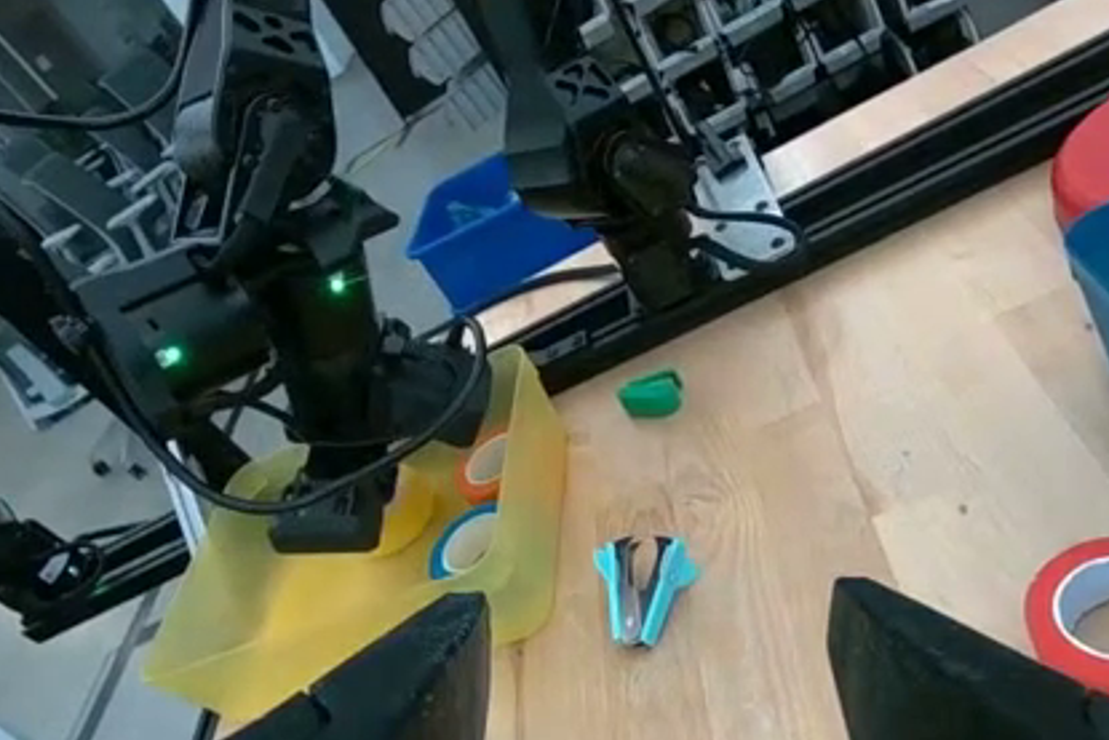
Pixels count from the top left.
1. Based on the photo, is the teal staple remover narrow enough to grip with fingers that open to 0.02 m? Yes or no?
no
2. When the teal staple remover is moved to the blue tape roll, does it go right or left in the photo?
left
